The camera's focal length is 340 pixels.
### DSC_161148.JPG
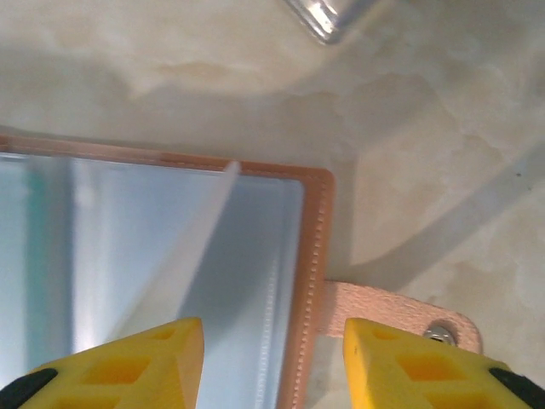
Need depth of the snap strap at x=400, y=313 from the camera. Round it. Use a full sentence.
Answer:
The distance from the camera to the snap strap at x=400, y=313 comes out to 13 cm.
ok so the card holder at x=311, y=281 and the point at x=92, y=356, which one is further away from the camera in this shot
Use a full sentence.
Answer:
Of the two, the card holder at x=311, y=281 and the point at x=92, y=356, the farther is the card holder at x=311, y=281.
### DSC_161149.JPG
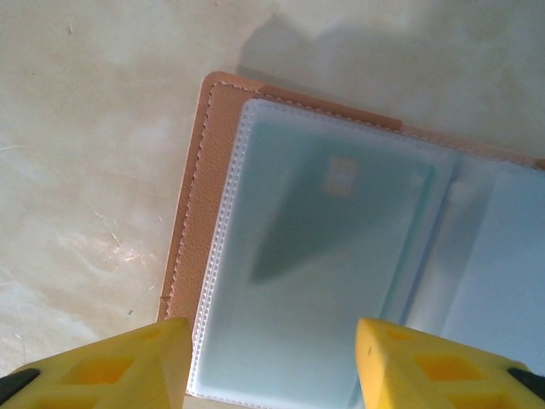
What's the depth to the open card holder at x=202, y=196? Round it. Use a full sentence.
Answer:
The depth of the open card holder at x=202, y=196 is 10 cm.
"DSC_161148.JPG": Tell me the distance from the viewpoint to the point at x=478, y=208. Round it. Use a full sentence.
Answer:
From the lens, the point at x=478, y=208 is about 13 cm away.
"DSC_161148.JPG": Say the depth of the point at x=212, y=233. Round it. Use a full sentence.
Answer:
The depth at the point at x=212, y=233 is 11 cm.
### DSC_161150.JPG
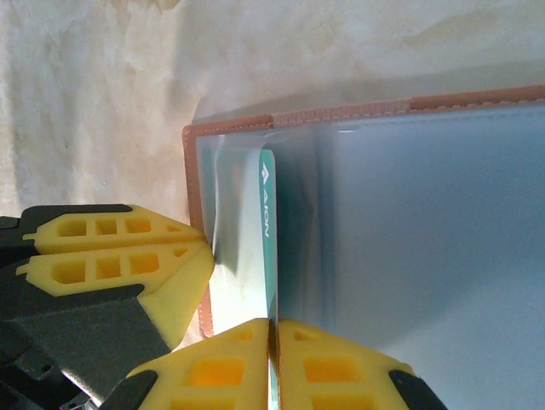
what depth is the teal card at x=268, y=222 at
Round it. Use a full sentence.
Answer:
The camera is separated from the teal card at x=268, y=222 by 10 cm.
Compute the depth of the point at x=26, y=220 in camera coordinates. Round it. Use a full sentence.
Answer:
The point at x=26, y=220 is at a depth of 13 cm.
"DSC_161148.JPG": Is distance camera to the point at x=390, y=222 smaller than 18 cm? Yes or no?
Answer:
Yes.
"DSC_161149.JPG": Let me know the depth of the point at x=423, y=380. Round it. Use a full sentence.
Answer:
The distance from the camera to the point at x=423, y=380 is 6 cm.
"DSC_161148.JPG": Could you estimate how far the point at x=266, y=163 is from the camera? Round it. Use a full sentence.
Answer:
Measured from the camera, the point at x=266, y=163 is 11 cm away.
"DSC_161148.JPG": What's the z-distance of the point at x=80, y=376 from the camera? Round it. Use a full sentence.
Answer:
The point at x=80, y=376 sits 6 cm from the camera.
